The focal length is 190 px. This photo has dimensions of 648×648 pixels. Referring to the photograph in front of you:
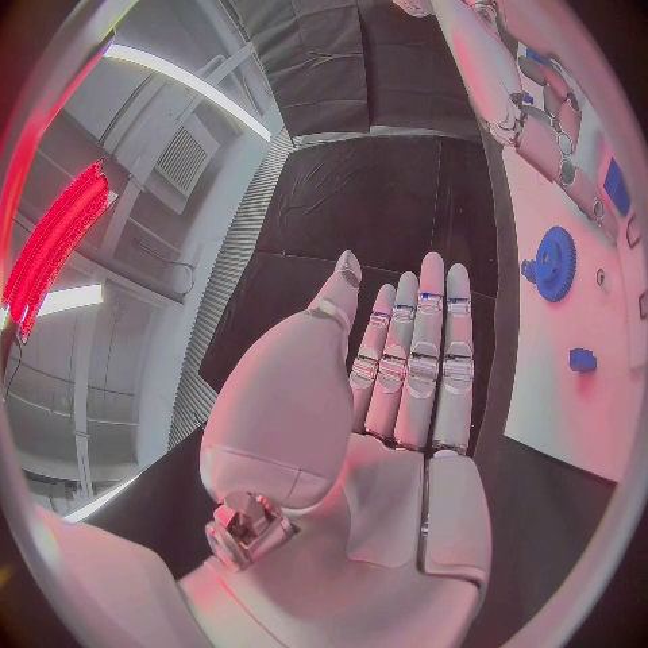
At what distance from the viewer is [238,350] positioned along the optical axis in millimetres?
961

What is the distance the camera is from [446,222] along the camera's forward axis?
649 mm

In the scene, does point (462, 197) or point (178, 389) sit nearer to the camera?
point (462, 197)

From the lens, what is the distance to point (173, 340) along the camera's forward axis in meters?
1.493

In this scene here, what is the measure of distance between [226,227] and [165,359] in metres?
1.271

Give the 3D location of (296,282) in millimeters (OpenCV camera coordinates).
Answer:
(-158, -176, 911)

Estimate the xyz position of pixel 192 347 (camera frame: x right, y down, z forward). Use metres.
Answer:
(-1.166, 0.148, 1.328)

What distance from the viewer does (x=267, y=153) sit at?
57.44 inches

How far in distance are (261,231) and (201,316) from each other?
2.609 feet

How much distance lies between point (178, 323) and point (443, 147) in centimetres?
245.7

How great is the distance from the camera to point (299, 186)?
1.050 metres

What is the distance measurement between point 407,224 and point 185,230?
7.332 ft

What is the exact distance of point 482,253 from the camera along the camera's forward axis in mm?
568

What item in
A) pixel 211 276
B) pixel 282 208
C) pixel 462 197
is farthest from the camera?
pixel 211 276

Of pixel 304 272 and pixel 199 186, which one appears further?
pixel 199 186

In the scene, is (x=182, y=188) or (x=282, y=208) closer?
(x=282, y=208)

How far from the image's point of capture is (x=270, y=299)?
95.9cm

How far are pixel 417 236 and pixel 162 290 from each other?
88.70 inches

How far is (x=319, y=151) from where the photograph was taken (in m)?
1.051

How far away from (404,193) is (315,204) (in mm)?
490

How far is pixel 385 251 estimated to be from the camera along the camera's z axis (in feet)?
2.460

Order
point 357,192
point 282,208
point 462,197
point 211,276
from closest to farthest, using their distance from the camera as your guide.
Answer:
point 462,197, point 357,192, point 282,208, point 211,276

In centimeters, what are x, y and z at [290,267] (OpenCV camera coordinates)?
(-19.6, -24.9, 94.9)
